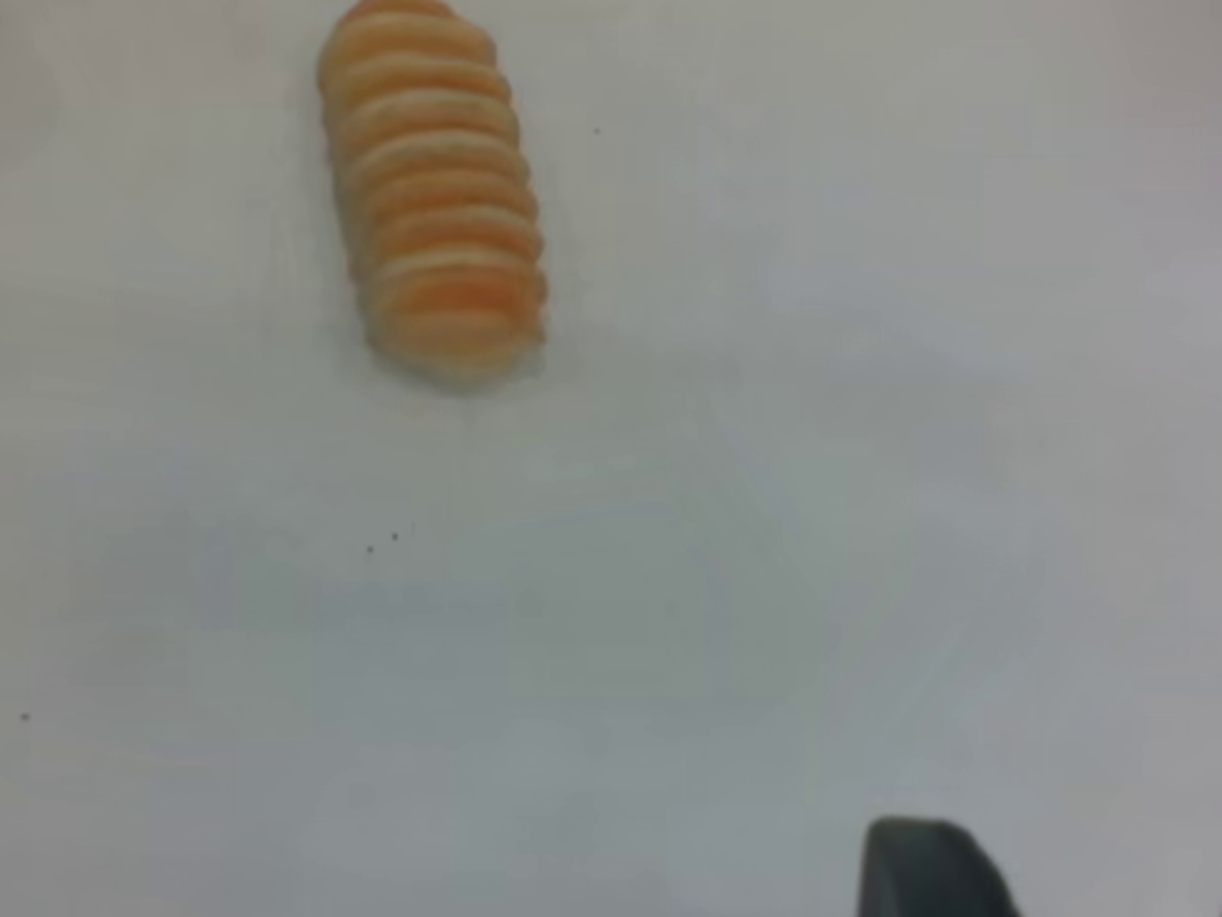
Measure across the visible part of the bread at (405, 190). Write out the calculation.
Real size ≈ 6.4 cm
Endpoints: (338, 204), (528, 167)
Size in the image = √((528 − 338)² + (204 − 167)²) = 194 px
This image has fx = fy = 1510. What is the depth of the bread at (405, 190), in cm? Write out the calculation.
Distance = focal length × real size ÷ size in the image = 1510 × 6.4 ÷ 194 = 49.8 cm
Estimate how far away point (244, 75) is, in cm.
55.4
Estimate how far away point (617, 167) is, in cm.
54.3
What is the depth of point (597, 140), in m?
0.548
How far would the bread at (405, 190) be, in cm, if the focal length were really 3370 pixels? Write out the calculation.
Distance = focal length × real size ÷ size in the image = 3370 × 6.4 ÷ 194 = 111.2 cm
